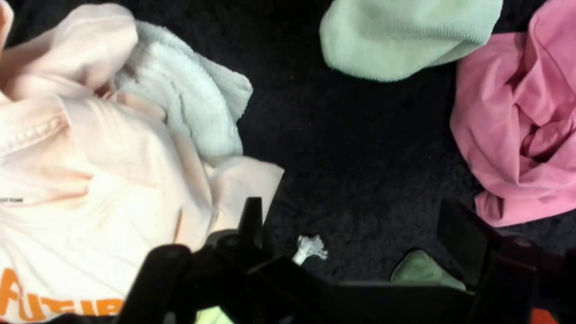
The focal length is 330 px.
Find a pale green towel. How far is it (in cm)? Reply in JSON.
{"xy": [387, 37], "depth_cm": 24.7}
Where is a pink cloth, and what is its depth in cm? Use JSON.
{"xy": [513, 123], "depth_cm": 27.1}
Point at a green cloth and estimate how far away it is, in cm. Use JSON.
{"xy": [419, 269], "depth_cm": 35.2}
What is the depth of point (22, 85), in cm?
18.2
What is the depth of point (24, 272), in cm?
23.3
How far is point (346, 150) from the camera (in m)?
0.324
